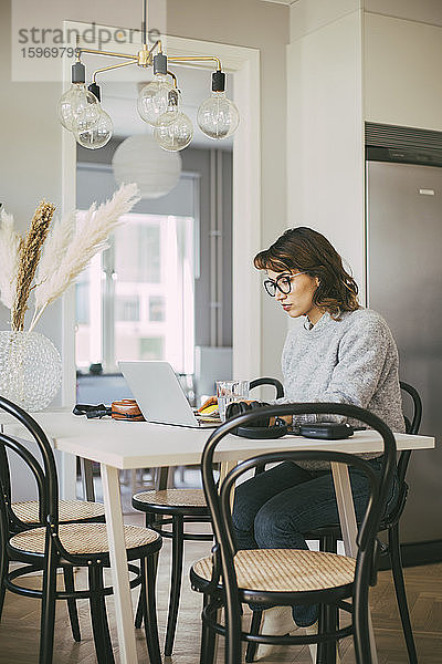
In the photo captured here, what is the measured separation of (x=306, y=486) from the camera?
239 centimetres

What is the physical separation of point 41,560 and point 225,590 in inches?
25.0

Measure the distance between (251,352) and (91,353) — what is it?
11.8 ft

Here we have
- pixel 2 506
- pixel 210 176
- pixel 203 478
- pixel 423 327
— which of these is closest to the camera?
pixel 203 478

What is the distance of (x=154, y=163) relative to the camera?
601 cm

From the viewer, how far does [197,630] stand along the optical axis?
9.91ft

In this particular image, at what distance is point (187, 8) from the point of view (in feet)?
13.6

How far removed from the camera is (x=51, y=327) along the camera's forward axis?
12.9 ft

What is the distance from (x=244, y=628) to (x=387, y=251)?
5.60 ft

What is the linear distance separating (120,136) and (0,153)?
3.79 meters

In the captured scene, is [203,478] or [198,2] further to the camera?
[198,2]

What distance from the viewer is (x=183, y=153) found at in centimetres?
786

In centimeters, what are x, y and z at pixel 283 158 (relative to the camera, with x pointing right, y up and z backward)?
(31, 85, -434)

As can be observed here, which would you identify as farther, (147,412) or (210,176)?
(210,176)

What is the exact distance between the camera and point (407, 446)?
2.09m

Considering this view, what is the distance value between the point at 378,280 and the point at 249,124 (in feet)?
3.42

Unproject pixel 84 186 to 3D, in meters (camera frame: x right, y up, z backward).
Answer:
(-1.15, 1.22, -7.45)

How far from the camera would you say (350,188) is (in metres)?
3.88

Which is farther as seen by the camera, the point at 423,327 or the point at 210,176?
the point at 210,176

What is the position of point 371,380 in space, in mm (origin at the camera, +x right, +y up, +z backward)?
(405, -129, -2379)

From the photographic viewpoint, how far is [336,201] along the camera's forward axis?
398cm

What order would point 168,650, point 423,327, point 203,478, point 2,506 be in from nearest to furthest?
point 203,478, point 2,506, point 168,650, point 423,327

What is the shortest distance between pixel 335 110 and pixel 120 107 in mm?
3045
